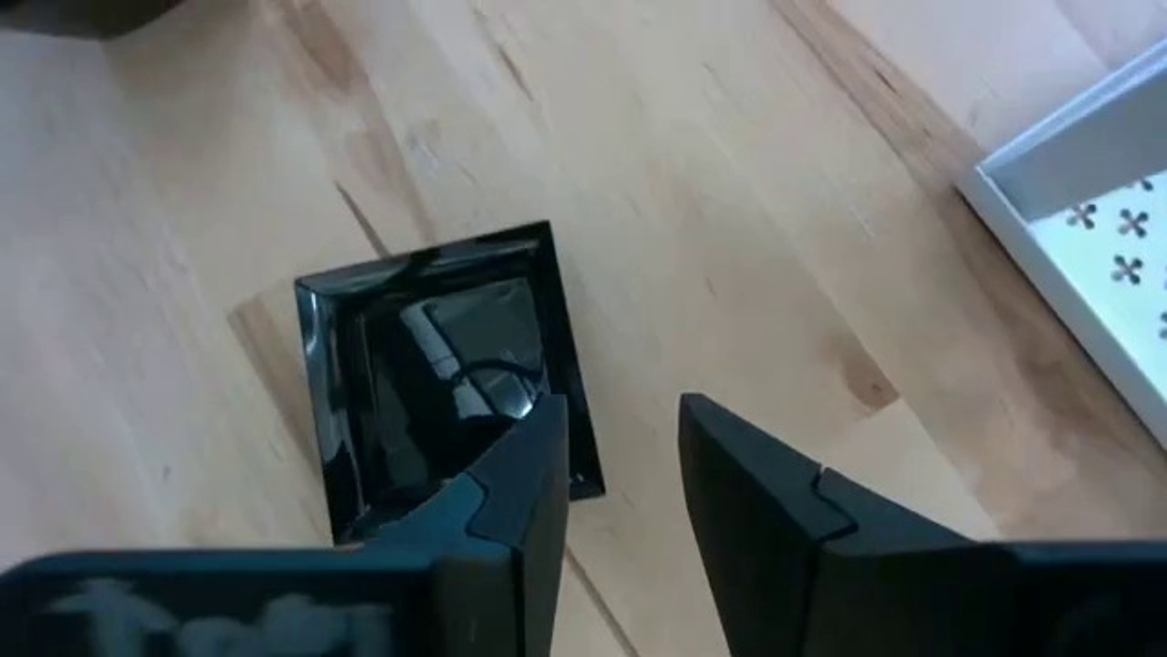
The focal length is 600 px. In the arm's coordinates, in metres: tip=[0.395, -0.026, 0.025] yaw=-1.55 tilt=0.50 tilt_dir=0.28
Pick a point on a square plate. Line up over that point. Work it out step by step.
Square plate: pixel (588, 473)
Spot straight below the gripper: (644, 420)
Offset right in the image ≈ -0.012 m
Offset up in the image ≈ -0.012 m
Image right, in the arm's axes = (cos(yaw), sin(yaw)) = (cos(-1.55), sin(-1.55)) = (0.021, -1.000)
Image up, in the arm's axes = (-sin(yaw), cos(yaw)) = (1.000, 0.021)
Move = offset right * image right + offset up * image up = -0.012 * (0.021, -1.000) + (-0.012) * (1.000, 0.021) = (-0.012, 0.012) m
Target = tip + move = (0.395, -0.026) + (-0.012, 0.012) = (0.383, -0.014) m
Length of the move = sqrt((-0.012)^2 + 0.012^2) = 0.017 m
Lined up to begin with (within 0.02 m)? 0.017 < 0.02, so yes
